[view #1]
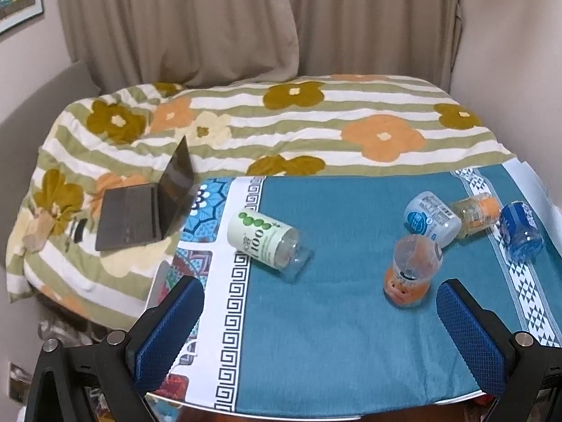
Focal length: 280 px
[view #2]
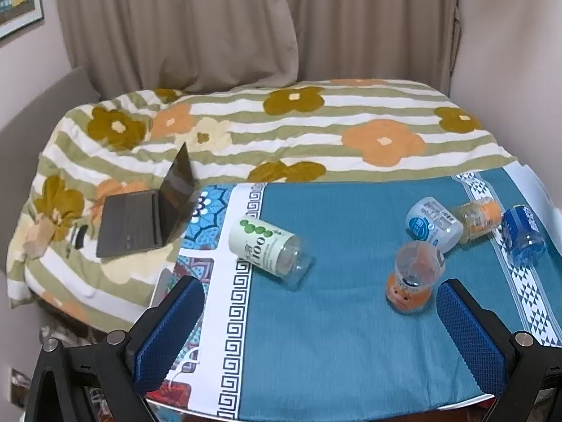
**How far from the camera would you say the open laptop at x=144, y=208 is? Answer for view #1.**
72.8 centimetres

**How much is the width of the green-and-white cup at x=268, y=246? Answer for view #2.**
6.2 centimetres

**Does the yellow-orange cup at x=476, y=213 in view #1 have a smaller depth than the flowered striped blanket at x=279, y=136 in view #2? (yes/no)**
yes

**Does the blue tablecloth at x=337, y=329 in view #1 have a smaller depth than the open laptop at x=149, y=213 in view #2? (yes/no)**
yes

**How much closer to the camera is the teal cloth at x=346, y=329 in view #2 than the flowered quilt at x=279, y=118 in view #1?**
69.2 centimetres

